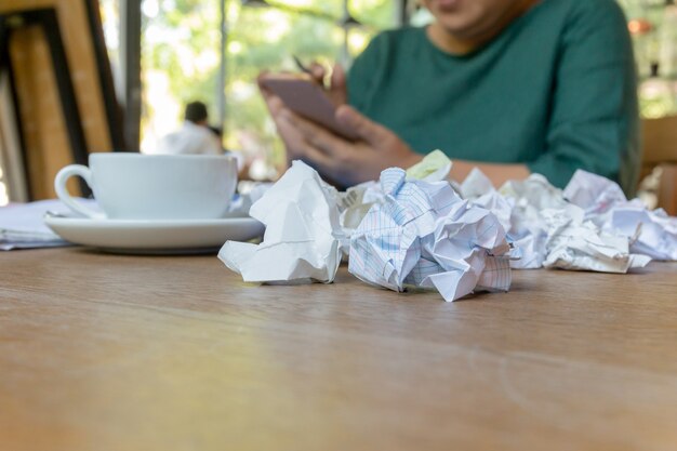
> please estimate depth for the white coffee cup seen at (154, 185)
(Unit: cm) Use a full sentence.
The white coffee cup seen at (154, 185) lies at roughly 77 cm from the camera.
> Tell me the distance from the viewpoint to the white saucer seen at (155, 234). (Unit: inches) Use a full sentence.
Seen from the camera, the white saucer seen at (155, 234) lies at a depth of 29 in.
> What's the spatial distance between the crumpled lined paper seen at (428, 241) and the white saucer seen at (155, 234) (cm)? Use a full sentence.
As the crow flies, the crumpled lined paper seen at (428, 241) to the white saucer seen at (155, 234) is 23 cm.
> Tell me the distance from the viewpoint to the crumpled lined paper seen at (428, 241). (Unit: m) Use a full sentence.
Looking through the camera, the crumpled lined paper seen at (428, 241) is about 0.60 m away.
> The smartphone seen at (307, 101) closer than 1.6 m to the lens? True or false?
true
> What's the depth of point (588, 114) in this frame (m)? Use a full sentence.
Point (588, 114) has a depth from the camera of 1.17 m.
